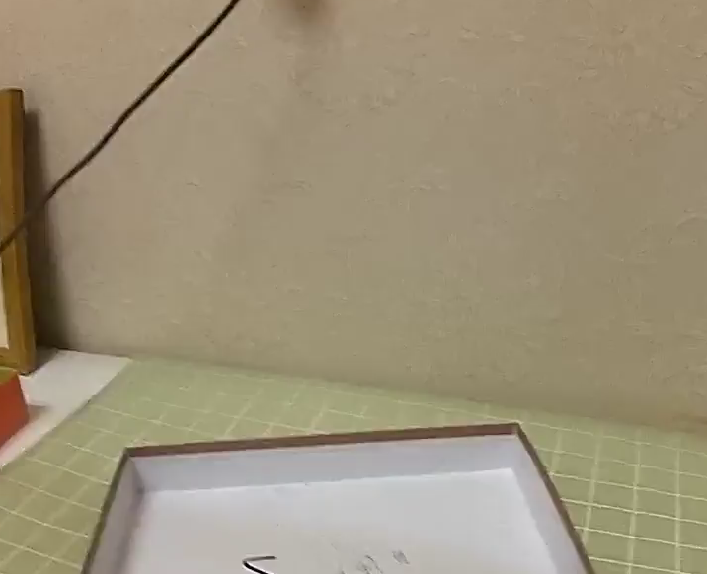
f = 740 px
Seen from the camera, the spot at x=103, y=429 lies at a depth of 27 inches.
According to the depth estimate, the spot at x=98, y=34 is 30 inches from the camera.
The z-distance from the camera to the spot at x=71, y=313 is 35 inches.
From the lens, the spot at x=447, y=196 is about 27 inches away.
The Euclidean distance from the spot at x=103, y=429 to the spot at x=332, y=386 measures 9 inches.
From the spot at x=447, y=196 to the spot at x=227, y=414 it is 12 inches.
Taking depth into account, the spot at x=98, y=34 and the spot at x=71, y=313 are 14 inches apart.
